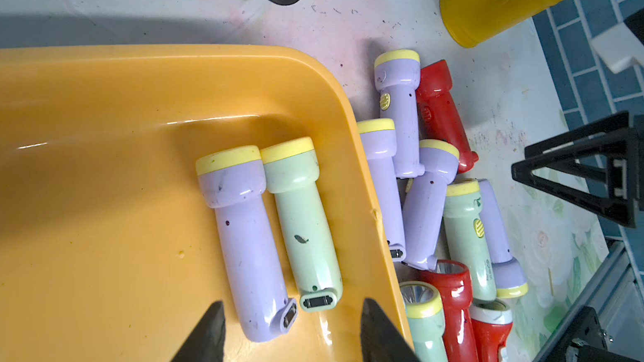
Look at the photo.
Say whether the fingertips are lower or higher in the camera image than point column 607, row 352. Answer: Higher.
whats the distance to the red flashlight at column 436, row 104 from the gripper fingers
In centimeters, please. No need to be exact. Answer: Around 28 centimeters.
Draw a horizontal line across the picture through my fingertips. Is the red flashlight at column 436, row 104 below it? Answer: No.
